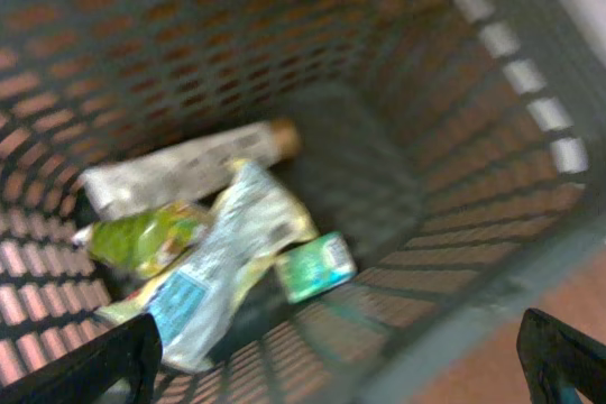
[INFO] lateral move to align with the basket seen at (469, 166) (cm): right by 12.9
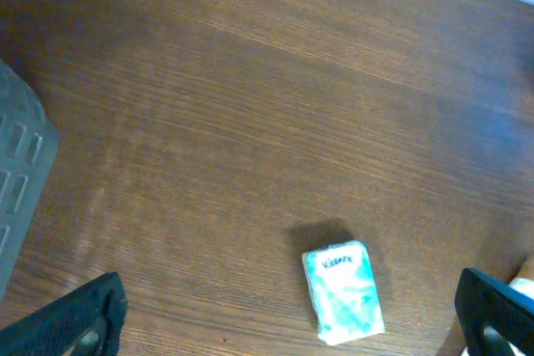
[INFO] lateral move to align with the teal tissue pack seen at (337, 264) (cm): right by 3.6
